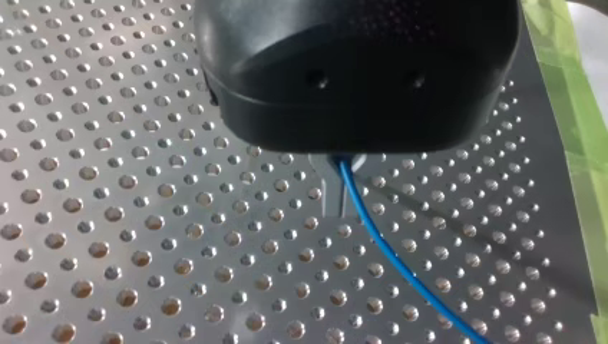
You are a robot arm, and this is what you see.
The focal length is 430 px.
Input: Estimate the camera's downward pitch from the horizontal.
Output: About 54 deg
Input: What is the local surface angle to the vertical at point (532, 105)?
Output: About 90 deg
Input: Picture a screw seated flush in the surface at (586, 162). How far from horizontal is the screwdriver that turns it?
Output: About 88 deg
